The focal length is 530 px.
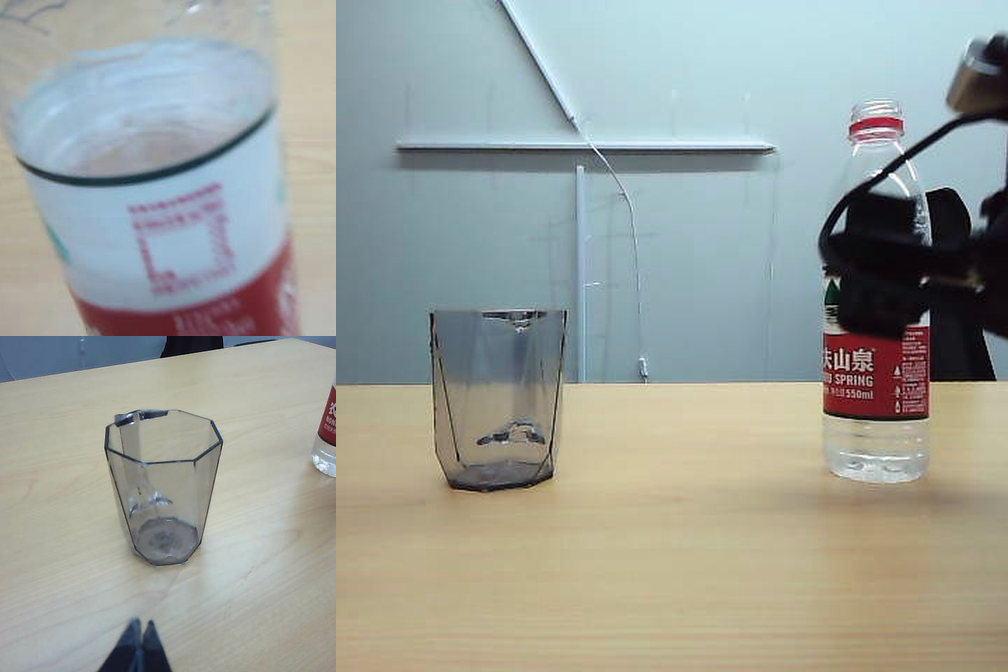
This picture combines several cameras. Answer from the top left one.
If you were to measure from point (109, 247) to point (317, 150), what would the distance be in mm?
218

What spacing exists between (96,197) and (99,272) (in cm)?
2.1

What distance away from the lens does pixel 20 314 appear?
251 mm

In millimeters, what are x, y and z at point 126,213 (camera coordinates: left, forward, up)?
(8, 111, -9)

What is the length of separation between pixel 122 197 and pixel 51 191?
19 millimetres

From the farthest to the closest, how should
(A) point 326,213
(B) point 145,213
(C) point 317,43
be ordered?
(C) point 317,43
(A) point 326,213
(B) point 145,213

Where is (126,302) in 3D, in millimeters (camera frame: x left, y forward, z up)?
(9, 125, -30)

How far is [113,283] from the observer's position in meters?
0.123

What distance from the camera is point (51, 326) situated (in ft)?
0.796

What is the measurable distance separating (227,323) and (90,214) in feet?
0.141

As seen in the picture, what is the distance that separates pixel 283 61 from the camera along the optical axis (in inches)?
15.98

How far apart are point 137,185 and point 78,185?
0.043 ft

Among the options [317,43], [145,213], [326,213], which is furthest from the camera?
[317,43]

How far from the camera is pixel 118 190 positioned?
0.108 metres

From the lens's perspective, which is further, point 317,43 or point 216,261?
point 317,43

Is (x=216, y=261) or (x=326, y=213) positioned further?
(x=326, y=213)

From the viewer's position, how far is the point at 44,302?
0.835 ft

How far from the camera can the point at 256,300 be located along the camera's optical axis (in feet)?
0.434

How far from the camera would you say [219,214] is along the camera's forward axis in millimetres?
116

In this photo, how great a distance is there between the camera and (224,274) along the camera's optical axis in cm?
12.2

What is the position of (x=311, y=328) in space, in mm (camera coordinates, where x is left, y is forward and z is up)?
(-57, 216, -64)

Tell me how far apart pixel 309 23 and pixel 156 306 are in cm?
38.8
